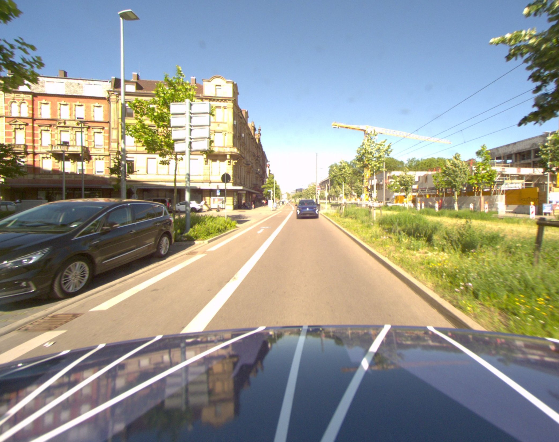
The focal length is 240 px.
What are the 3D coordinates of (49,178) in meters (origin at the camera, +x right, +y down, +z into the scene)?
(-30.10, -5.84, 35.66)

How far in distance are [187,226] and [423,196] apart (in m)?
44.9

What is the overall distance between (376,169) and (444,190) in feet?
127

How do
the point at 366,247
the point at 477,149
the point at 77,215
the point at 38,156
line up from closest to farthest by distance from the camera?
1. the point at 77,215
2. the point at 366,247
3. the point at 477,149
4. the point at 38,156

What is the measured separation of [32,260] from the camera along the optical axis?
13.7 feet

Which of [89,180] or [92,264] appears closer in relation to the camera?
[92,264]

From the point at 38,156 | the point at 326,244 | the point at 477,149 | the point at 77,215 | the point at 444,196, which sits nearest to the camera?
the point at 77,215

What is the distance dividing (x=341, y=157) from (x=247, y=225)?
465 inches

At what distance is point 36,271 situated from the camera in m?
4.10

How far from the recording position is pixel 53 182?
3538 centimetres

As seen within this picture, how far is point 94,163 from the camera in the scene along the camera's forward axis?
3570 cm

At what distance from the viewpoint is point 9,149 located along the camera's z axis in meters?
22.9

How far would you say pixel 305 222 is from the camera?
57.1ft

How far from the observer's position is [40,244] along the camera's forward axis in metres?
4.56

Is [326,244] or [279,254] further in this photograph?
[326,244]

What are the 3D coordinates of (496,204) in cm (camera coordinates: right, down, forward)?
(2667, -194, 2690)

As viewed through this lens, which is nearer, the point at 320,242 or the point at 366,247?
the point at 366,247

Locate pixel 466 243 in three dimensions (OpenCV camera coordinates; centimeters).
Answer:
(467, 57, 559)

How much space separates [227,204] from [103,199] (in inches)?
636

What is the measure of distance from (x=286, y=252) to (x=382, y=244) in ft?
9.87

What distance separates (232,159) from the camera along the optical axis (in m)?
35.8

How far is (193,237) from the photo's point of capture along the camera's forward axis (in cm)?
1004

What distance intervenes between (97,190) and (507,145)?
278 ft
